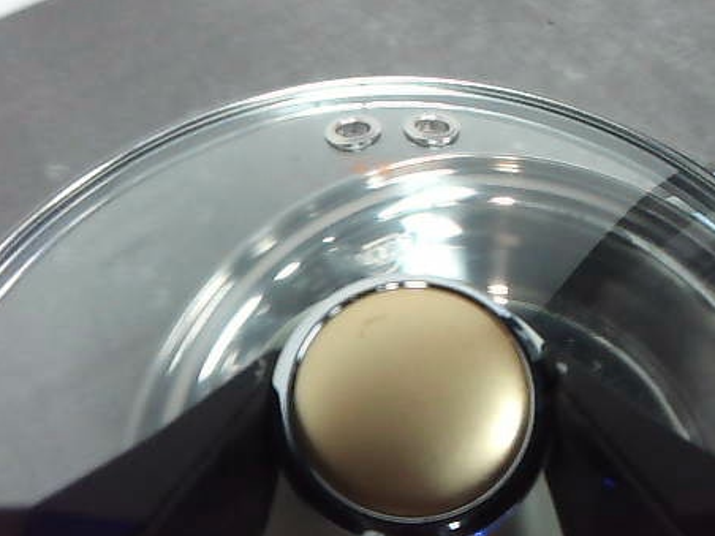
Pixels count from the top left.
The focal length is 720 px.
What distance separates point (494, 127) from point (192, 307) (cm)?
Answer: Approximately 8.9cm.
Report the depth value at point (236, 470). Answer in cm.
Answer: Approximately 10.1cm.
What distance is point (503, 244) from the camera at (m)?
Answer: Approximately 0.171m.
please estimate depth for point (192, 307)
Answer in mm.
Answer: Approximately 168mm.
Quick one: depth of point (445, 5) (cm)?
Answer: Approximately 56.9cm.
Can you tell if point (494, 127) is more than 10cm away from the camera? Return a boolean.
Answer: True
